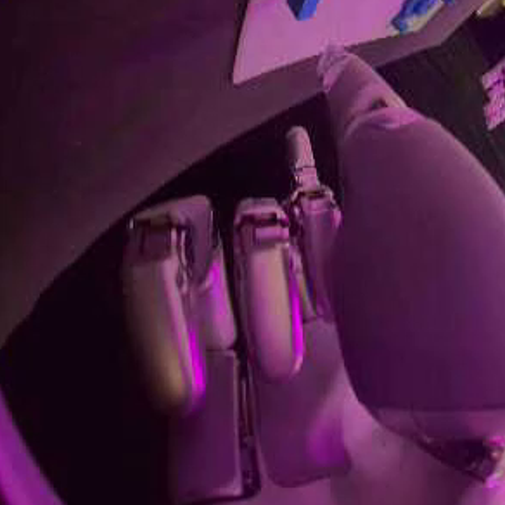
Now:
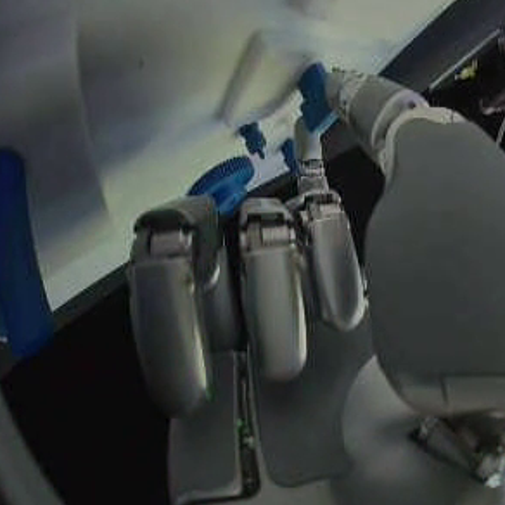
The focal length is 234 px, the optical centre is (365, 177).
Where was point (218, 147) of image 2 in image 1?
out of view
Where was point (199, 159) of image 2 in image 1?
out of view
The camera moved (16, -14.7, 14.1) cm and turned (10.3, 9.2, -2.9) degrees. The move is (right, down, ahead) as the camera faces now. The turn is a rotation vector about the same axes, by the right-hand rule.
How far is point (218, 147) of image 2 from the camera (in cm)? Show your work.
Same point in image 1: out of view, so can't triangulate
Depth: about 13.8 cm
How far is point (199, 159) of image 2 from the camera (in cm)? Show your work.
Same point in image 1: out of view, so can't triangulate
Depth: about 13.1 cm
